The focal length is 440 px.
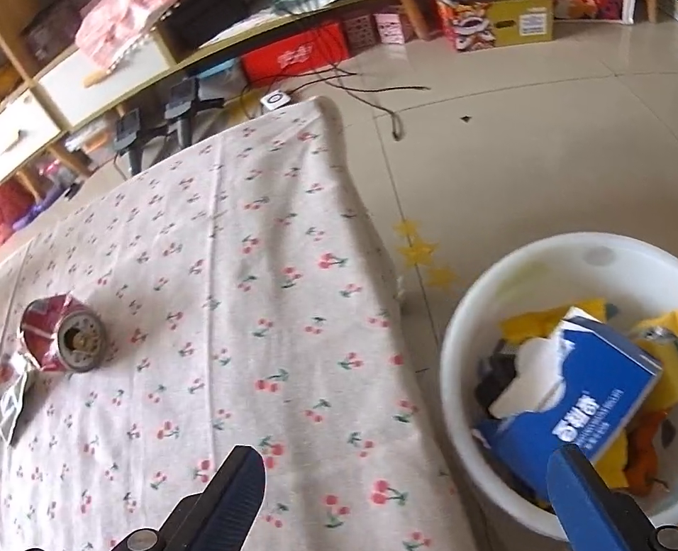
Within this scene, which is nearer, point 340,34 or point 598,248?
point 598,248

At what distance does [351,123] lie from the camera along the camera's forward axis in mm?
928

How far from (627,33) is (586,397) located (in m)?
1.284

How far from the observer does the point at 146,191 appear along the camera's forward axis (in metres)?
0.414

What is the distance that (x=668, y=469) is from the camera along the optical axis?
0.677 ft

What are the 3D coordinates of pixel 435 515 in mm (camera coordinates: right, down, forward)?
(43, 113, 181)

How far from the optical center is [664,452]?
0.791 ft

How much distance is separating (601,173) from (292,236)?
0.621 m

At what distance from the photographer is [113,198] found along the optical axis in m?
0.435

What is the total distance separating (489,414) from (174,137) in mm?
1190

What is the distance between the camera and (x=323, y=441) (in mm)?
220

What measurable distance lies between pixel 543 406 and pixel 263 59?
117.1 cm

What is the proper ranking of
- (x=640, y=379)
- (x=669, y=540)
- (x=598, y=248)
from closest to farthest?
(x=669, y=540) < (x=640, y=379) < (x=598, y=248)

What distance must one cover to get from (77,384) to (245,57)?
3.442 feet

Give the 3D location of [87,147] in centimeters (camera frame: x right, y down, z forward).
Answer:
(-81.0, -42.7, 119.3)

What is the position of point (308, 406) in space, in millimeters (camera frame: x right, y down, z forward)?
(-18, 72, 234)

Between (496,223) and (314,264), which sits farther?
(496,223)

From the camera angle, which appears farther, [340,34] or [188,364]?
[340,34]

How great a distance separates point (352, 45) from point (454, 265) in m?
0.826

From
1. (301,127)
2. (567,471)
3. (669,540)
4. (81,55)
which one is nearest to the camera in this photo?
(669,540)

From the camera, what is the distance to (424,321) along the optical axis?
1.971 feet

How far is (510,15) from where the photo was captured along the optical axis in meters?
0.915

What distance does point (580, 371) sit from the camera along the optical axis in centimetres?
20.7
